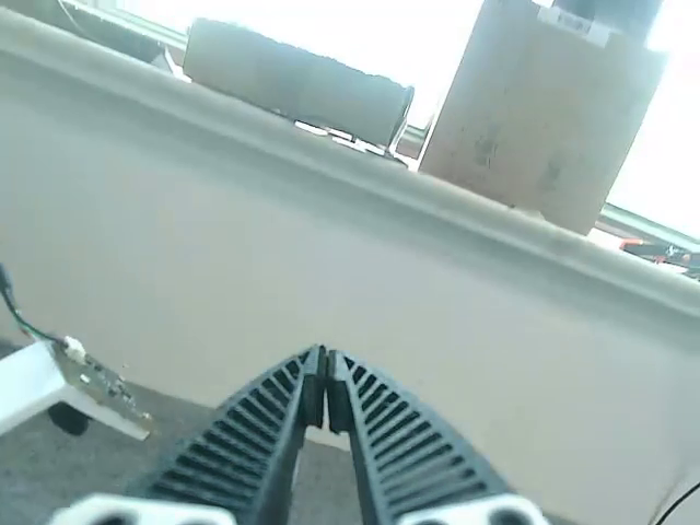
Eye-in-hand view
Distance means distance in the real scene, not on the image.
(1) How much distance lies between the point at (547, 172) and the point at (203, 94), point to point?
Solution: About 12.4 inches
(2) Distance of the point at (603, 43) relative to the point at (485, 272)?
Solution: About 9.1 inches
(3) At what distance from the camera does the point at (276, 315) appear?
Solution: About 17.7 inches
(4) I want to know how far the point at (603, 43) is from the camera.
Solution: About 17.5 inches
